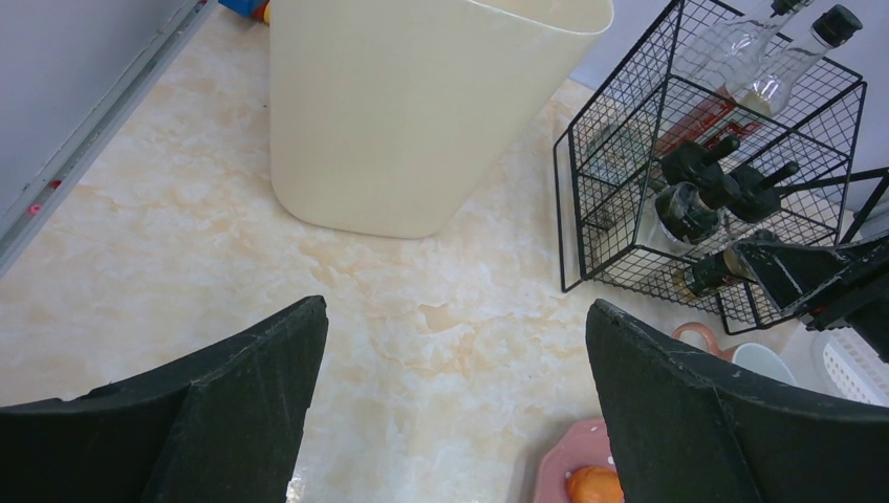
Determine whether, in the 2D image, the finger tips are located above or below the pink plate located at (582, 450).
above
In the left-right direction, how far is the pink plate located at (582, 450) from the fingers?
4.7 inches to the right
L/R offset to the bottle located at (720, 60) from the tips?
10.0 inches to the right
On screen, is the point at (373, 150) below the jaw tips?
no
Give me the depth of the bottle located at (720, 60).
about 16.7 inches
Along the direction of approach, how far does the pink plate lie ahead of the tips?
about 1.8 inches
